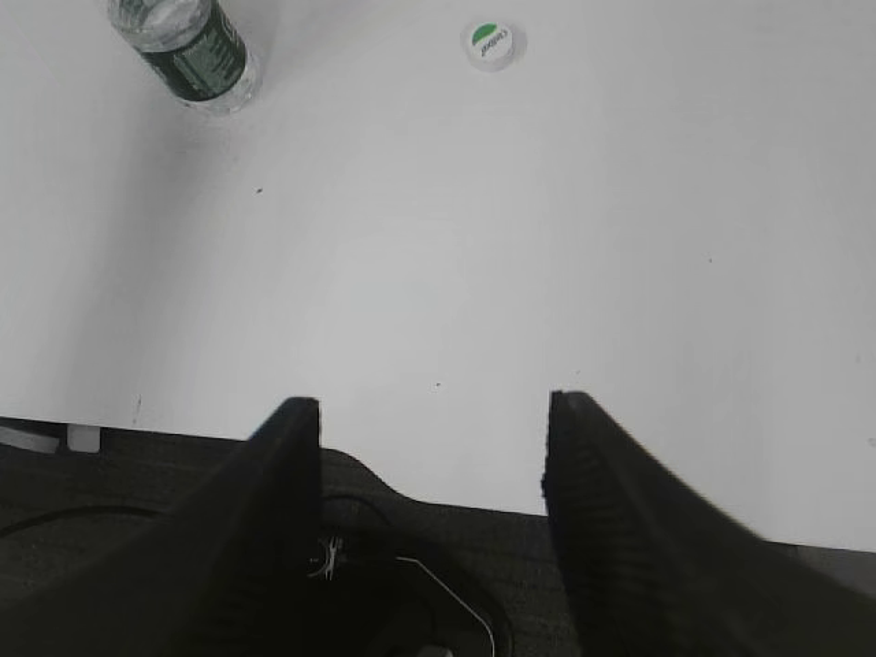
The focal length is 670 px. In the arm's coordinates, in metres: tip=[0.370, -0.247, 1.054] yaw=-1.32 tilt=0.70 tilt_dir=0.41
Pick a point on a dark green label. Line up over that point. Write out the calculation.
Dark green label: at (201, 69)
Where the gripper would land: (492, 471)
Gap right in the image ≈ -0.173 m
Gap up in the image ≈ 0.249 m
Image right, in the arm's axes = (cos(yaw), sin(yaw)) = (cos(-1.32), sin(-1.32)) = (0.248, -0.969)
Image up, in the arm's axes = (-sin(yaw), cos(yaw)) = (0.969, 0.248)
Move = gap right × image right + gap up × image up = -0.173 × (0.248, -0.969) + 0.249 × (0.969, 0.248) = (0.198, 0.229) m
Target = tip + move = (0.370, -0.247) + (0.198, 0.229) = (0.568, -0.018) m
Distance to move = √(0.198² + 0.229²) = 0.303 m
Lined up already (within 0.02 m)? 0.303 ≥ 0.02, so no
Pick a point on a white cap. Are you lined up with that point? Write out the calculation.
White cap: at (487, 41)
Where the gripper would land: (492, 471)
Gap right in the image ≈ 0.007 m
Gap up in the image ≈ 0.286 m
Image right, in the arm's axes = (cos(yaw), sin(yaw)) = (cos(-1.32), sin(-1.32)) = (0.248, -0.969)
Image up, in the arm's axes = (-sin(yaw), cos(yaw)) = (0.969, 0.248)
Move = gap right × image right + gap up × image up = 0.007 × (0.248, -0.969) + 0.286 × (0.969, 0.248) = (0.279, 0.064) m
Target = tip + move = (0.370, -0.247) + (0.279, 0.064) = (0.649, -0.183) m
Distance to move = √(0.279² + 0.064²) = 0.286 m
Lined up (within 0.02 m)? 0.286 ≥ 0.02, so no
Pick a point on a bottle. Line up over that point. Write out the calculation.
Bottle: at (186, 40)
Where the gripper would land: (492, 471)
Gap right in the image ≈ -0.171 m
Gap up in the image ≈ 0.251 m
Image right, in the arm's axes = (cos(yaw), sin(yaw)) = (cos(-1.32), sin(-1.32)) = (0.248, -0.969)
Image up, in the arm's axes = (-sin(yaw), cos(yaw)) = (0.969, 0.248)
Move = gap right × image right + gap up × image up = -0.171 × (0.248, -0.969) + 0.251 × (0.969, 0.248) = (0.201, 0.228) m
Target = tip + move = (0.370, -0.247) + (0.201, 0.228) = (0.571, -0.019) m
Distance to move = √(0.201² + 0.228²) = 0.304 m
Lined up already (within 0.02 m)? 0.304 ≥ 0.02, so no
